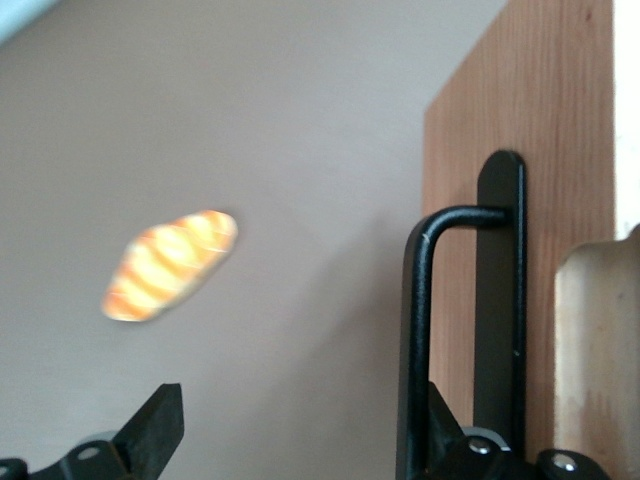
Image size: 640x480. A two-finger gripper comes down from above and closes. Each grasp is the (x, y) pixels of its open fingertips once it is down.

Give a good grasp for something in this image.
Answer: [[134, 231], [199, 297]]

